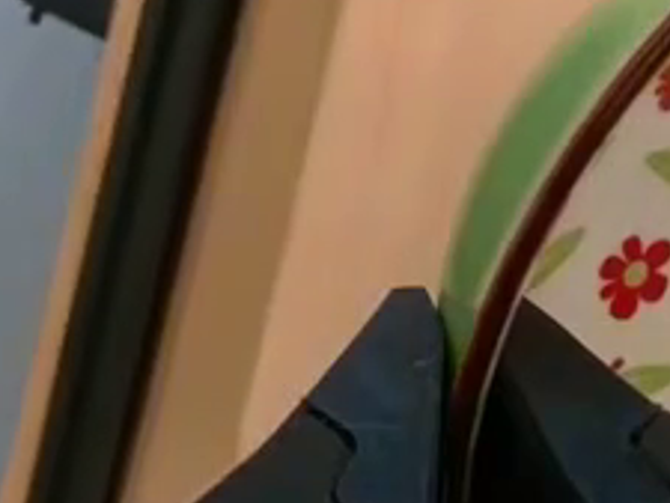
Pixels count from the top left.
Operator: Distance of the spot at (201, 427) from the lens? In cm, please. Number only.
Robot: 26.8
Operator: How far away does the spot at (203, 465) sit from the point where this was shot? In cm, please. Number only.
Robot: 26.8
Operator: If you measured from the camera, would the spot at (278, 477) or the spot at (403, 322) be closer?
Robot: spot at (278, 477)
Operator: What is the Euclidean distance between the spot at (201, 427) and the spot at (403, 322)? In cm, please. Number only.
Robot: 18.4
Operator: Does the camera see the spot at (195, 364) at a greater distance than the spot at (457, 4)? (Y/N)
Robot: Y
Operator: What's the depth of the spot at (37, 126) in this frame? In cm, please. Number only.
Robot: 107.8
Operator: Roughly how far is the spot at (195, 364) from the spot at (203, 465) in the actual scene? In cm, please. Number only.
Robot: 2.7
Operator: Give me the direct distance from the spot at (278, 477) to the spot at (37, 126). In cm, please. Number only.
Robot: 107.6
